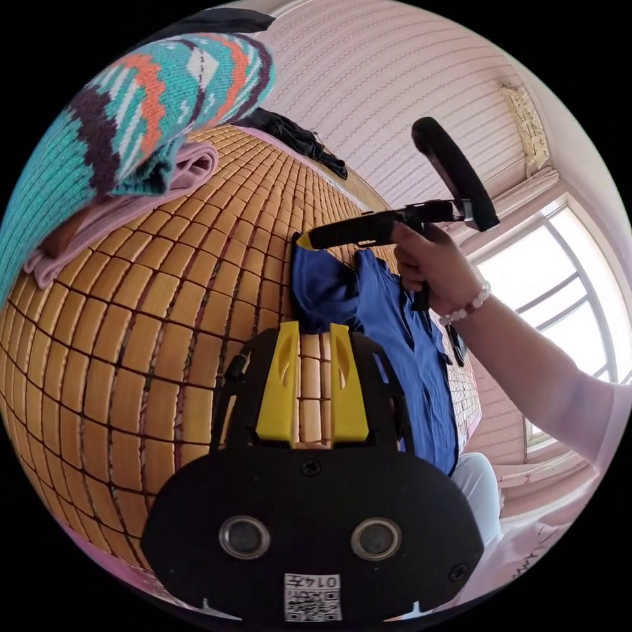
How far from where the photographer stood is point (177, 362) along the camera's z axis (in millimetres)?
107

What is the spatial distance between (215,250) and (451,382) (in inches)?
29.02

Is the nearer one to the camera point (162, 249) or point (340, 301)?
point (162, 249)

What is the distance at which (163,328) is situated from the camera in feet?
0.35

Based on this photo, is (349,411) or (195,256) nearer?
(349,411)

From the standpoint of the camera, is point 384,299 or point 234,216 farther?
point 384,299

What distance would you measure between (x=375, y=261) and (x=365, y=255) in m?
0.05

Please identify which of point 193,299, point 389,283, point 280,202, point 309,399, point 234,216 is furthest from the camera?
point 389,283

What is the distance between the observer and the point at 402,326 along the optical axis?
1.276ft

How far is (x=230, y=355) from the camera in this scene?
137 mm

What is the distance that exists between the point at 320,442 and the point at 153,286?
0.656 feet

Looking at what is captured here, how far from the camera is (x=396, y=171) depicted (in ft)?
4.22

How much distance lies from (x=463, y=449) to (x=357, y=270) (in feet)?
2.43

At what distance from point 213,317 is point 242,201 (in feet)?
0.62

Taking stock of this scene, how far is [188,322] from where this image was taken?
123 mm

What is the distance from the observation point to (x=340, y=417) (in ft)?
0.22

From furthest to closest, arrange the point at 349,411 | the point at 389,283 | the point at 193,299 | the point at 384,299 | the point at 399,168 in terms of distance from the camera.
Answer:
the point at 399,168 > the point at 389,283 > the point at 384,299 > the point at 193,299 > the point at 349,411

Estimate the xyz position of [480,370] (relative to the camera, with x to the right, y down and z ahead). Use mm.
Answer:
(1572, 467, 1339)

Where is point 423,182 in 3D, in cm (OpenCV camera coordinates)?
(105.2, -139.5, 133.8)

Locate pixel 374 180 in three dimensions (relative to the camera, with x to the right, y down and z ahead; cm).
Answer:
(53.2, -133.9, 138.8)

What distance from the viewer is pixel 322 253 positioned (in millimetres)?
284

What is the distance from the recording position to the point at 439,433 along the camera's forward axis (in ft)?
1.09

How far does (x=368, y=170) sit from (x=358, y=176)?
8.28 inches
